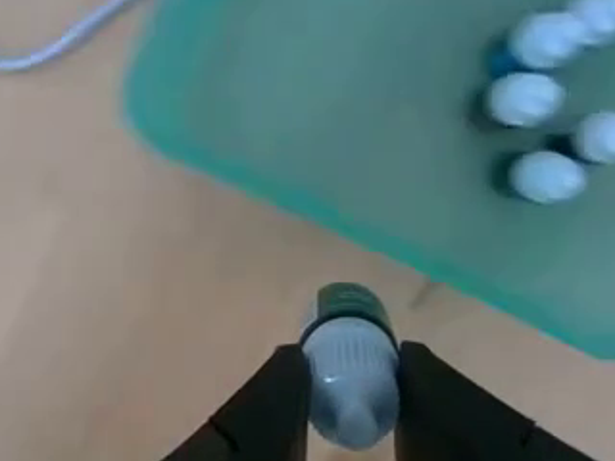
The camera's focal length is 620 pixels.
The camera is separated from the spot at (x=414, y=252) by 258 mm.
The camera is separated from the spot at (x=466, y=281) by 261 mm.
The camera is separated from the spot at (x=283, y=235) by 251 mm.
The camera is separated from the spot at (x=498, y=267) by 262 mm.
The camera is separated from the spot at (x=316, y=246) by 253 mm.
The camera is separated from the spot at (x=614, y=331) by 271 mm.
